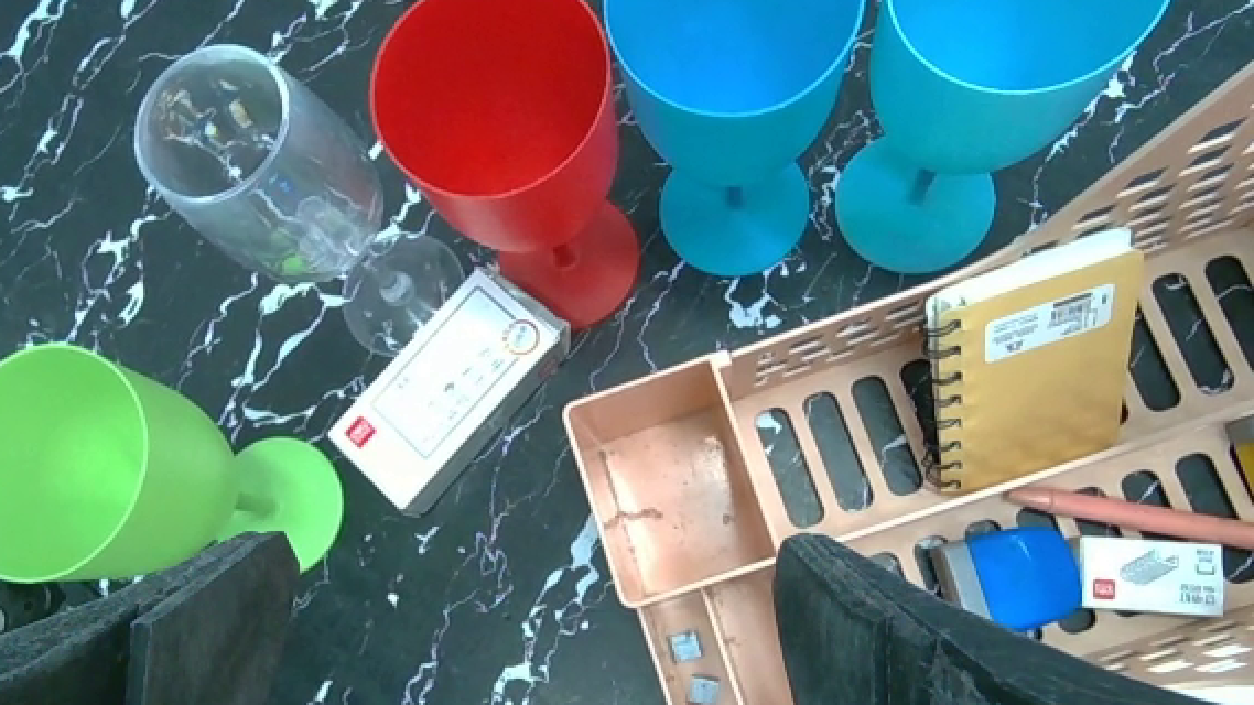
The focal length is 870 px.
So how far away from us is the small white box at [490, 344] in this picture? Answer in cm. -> 41.2
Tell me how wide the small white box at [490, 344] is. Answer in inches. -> 2.4
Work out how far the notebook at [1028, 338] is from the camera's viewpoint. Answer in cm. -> 33.7
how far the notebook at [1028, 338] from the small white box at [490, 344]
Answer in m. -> 0.230
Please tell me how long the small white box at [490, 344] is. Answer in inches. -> 4.5
